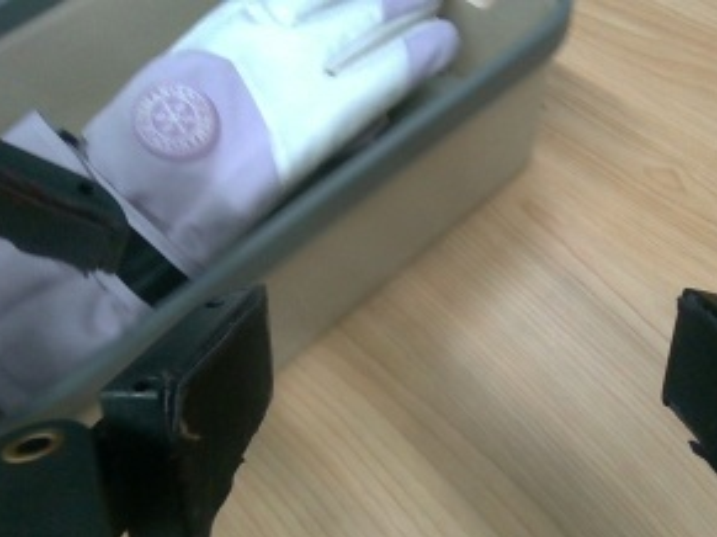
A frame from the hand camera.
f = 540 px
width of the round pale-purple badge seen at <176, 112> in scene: 3.1 cm
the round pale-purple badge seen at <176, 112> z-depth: 20.4 cm
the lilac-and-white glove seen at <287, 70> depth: 21.0 cm
